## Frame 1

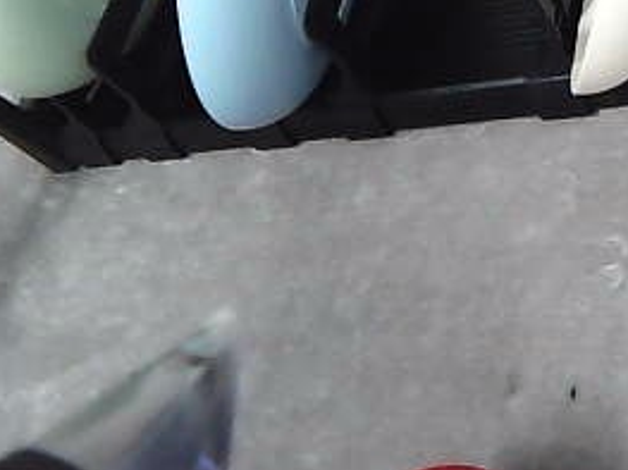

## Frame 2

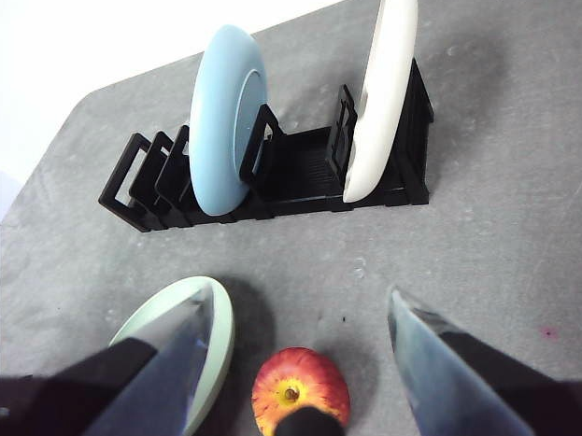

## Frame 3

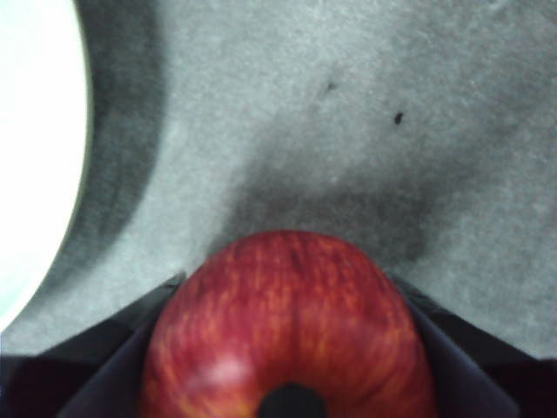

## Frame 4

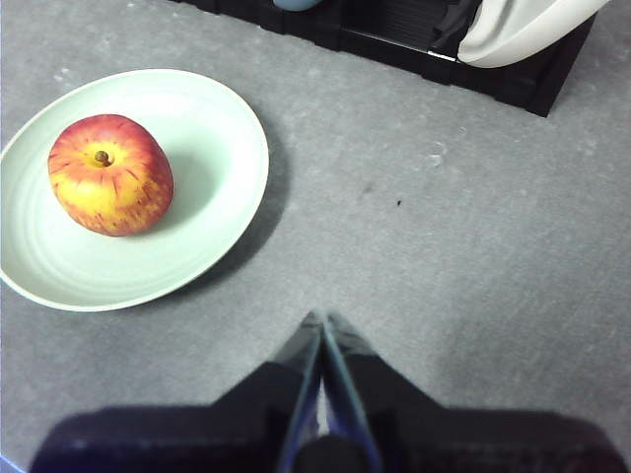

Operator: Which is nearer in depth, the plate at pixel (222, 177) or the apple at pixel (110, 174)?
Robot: apple
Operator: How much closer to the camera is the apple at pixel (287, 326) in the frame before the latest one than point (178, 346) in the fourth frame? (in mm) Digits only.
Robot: 201
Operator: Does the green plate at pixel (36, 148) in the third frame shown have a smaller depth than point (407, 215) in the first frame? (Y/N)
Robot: Y
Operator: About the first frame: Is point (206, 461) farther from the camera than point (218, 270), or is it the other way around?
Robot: point (218, 270)
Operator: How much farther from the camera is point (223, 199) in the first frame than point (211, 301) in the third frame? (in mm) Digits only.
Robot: 449
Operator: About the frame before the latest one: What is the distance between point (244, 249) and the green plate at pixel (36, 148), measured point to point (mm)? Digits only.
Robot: 92
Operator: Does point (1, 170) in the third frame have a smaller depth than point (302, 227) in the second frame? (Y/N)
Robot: Y
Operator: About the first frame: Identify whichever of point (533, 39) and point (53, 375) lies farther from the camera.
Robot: point (53, 375)
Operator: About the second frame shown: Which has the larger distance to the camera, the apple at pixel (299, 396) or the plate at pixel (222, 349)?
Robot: plate
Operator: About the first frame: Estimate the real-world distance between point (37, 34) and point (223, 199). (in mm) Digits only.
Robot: 114
